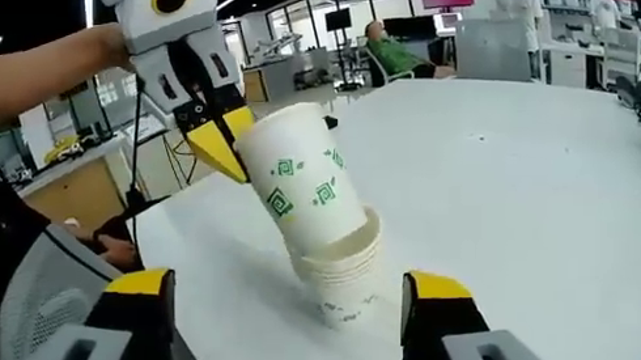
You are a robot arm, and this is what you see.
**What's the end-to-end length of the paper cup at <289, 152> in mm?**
88 mm

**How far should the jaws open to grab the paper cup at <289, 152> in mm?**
59 mm

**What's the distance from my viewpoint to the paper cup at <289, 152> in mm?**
165 mm

